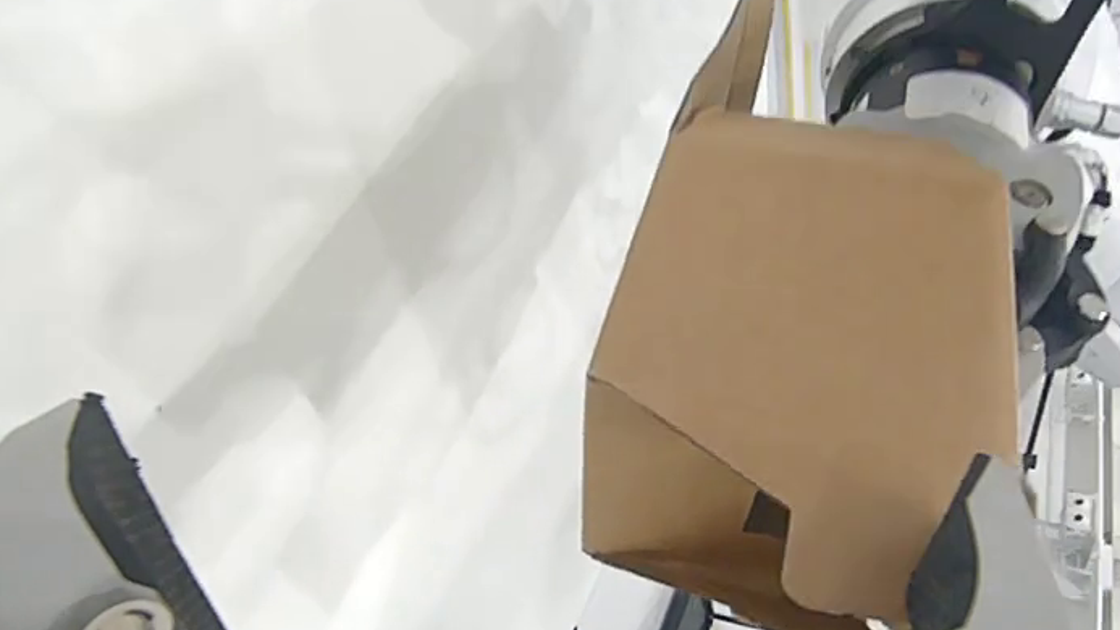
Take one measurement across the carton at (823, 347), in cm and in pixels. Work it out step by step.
Physical size ≈ 12.0 cm
Edges: (731, 604), (900, 133)
Apparent size = √((900 − 731)² + (604 − 133)²) = 500 px
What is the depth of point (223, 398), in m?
0.192
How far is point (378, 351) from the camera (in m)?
0.246
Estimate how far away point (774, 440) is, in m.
0.142
